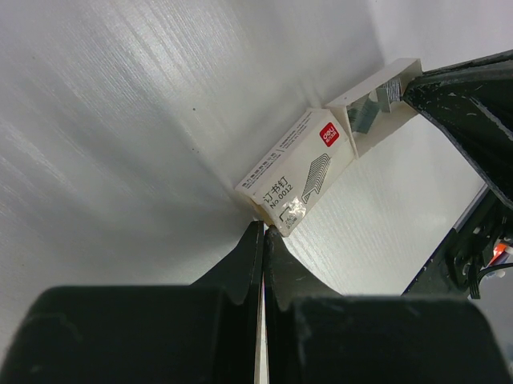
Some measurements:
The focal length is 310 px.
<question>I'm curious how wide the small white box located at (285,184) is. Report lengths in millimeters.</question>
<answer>I'd say 31mm.</answer>
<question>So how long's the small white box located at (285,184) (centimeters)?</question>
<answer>Estimated 5.3cm.</answer>
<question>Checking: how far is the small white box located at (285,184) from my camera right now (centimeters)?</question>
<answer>It's about 13.2cm away.</answer>
